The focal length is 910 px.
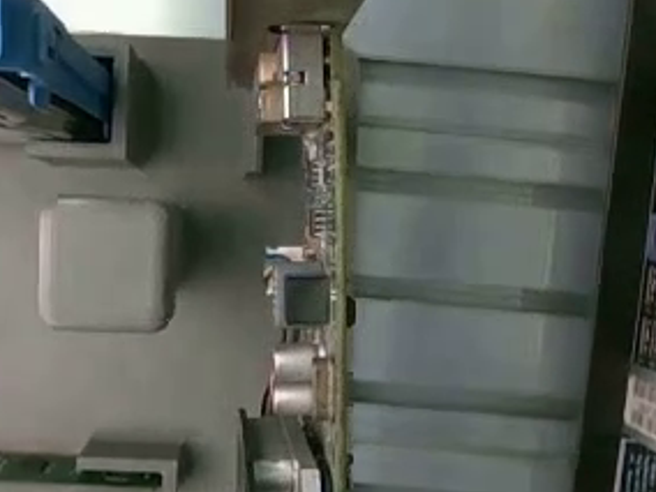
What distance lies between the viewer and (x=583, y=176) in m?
0.345

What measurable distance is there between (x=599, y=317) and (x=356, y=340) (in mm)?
87

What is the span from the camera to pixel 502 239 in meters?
0.344

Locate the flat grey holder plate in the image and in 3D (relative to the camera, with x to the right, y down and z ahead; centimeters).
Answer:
[195,329], at (-5.0, 3.1, 33.3)

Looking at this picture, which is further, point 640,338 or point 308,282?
point 640,338

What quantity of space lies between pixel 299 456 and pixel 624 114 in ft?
0.754

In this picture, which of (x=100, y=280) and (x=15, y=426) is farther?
(x=15, y=426)

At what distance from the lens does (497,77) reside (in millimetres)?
342

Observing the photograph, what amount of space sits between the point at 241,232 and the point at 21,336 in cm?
9.0

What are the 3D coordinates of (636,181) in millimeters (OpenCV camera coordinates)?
(107, -22, 332)

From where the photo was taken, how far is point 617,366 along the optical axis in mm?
335

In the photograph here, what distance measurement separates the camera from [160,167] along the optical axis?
33.1cm

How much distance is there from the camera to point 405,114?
34.1 centimetres

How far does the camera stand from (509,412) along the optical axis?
0.346 m

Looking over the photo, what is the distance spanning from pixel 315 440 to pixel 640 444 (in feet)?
0.721

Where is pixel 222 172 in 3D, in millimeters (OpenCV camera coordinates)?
(-39, -27, 332)

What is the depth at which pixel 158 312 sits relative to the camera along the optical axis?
19.4 cm

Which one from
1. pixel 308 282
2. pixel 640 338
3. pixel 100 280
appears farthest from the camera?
pixel 640 338
